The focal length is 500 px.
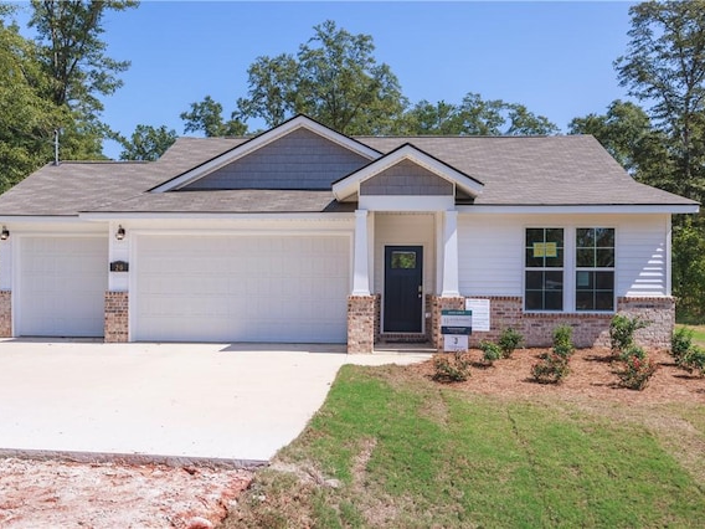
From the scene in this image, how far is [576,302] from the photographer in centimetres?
1056

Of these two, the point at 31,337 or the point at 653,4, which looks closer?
the point at 31,337

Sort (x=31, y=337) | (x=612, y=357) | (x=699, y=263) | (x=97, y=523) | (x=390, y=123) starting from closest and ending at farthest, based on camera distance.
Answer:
1. (x=97, y=523)
2. (x=612, y=357)
3. (x=31, y=337)
4. (x=699, y=263)
5. (x=390, y=123)

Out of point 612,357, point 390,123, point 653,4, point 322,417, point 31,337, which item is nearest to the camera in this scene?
point 322,417

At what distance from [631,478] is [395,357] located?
5.25 metres

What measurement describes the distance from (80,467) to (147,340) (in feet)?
23.4

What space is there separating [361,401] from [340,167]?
746cm

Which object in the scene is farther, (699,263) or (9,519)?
(699,263)

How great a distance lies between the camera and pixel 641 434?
18.2 feet

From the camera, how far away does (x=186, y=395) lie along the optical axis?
6.82 meters

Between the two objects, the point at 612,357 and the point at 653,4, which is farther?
the point at 653,4

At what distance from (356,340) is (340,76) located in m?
26.1

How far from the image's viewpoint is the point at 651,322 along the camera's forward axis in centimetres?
1038

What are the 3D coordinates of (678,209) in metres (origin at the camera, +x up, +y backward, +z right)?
(1.09, -9.87, 6.39)

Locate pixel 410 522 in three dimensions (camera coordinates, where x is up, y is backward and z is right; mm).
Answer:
(-2085, -4061, 467)

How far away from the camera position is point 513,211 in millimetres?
10165

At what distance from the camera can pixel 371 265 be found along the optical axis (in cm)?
1092

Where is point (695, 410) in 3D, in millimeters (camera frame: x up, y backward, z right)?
(-1854, -6398, 4364)

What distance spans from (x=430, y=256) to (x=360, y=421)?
658cm

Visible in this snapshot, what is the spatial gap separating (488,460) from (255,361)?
520 centimetres

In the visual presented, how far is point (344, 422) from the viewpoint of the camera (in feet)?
18.6

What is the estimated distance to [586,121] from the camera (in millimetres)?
30509

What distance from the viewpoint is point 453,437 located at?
5436 millimetres
